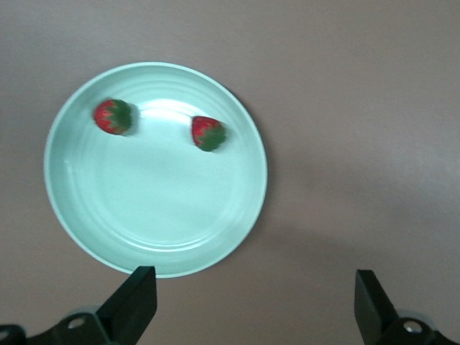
The true width of the strawberry at (207, 130) is 3.0 cm.
